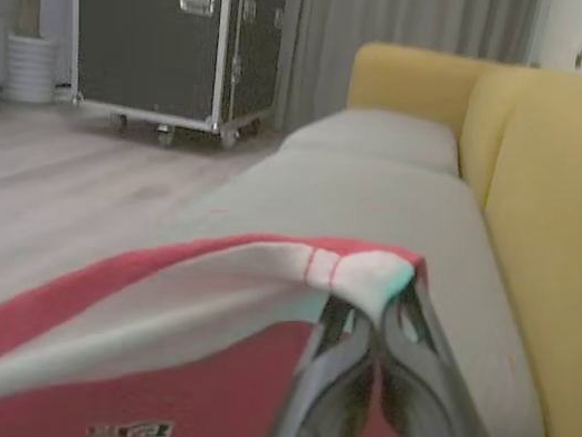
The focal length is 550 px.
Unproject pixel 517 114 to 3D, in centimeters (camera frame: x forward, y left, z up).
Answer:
(133.4, -57.3, 26.5)

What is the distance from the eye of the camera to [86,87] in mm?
2772

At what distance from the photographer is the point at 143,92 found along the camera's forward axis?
8.904 feet

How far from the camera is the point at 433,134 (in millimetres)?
2225

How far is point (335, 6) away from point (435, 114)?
123.5cm

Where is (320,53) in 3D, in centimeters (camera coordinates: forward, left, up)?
(355.0, -19.1, 105.7)

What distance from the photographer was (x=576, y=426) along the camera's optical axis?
50.0cm

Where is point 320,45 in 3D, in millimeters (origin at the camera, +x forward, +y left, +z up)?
(3539, -191, 1103)

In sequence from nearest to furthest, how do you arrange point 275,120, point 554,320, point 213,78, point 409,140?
1. point 554,320
2. point 409,140
3. point 213,78
4. point 275,120

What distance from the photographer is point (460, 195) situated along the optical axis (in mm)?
1274

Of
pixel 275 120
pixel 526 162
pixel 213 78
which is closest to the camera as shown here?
pixel 526 162

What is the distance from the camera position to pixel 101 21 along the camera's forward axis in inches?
104.76

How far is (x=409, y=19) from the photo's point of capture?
11.048 ft

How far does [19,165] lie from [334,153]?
1.358 m

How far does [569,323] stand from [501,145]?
0.995 metres

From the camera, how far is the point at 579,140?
73.0cm

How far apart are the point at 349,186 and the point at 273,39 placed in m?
2.325

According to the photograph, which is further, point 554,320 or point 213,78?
point 213,78

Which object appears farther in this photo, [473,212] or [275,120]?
[275,120]

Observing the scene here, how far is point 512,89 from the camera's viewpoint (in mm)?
1507

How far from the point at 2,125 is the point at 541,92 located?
245.4 centimetres

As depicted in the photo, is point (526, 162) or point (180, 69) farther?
point (180, 69)

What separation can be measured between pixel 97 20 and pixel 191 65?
0.470 metres
